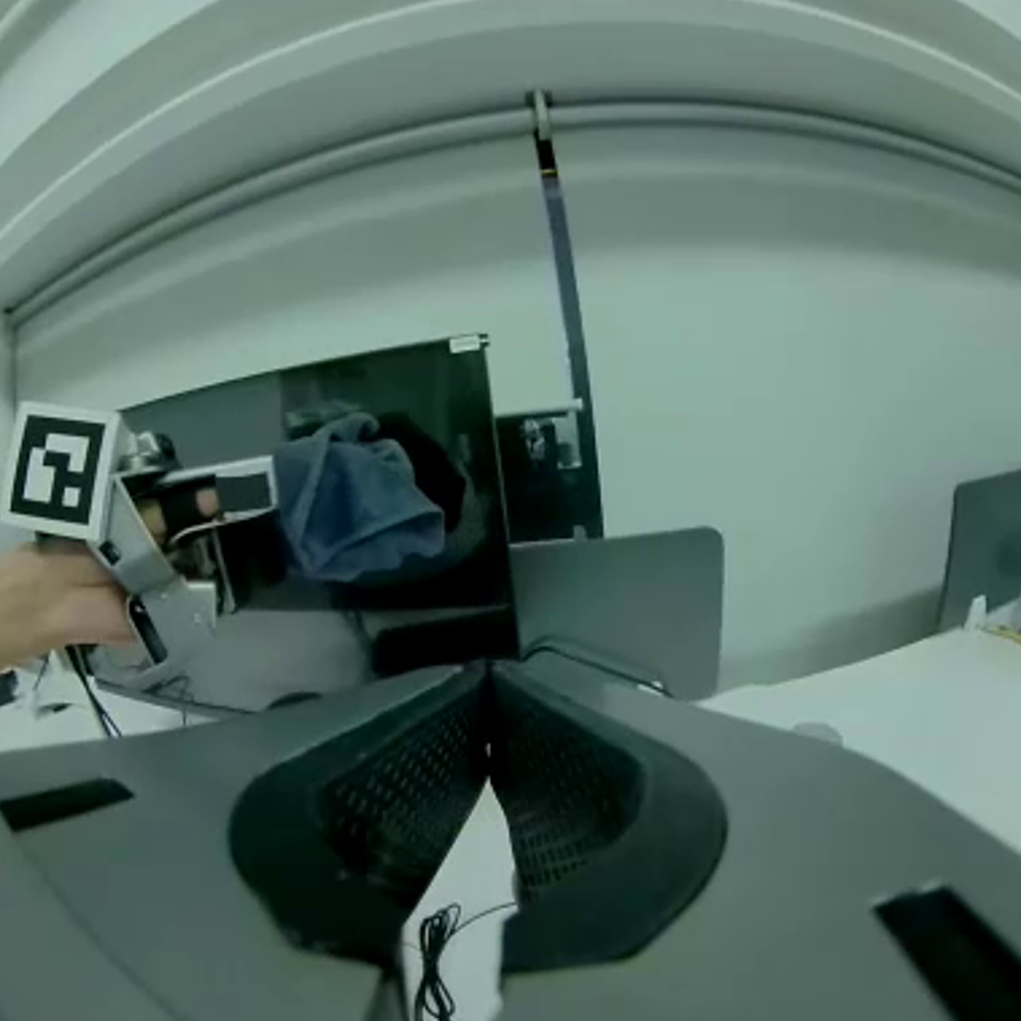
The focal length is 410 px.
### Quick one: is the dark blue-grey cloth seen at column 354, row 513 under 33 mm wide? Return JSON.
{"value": false}

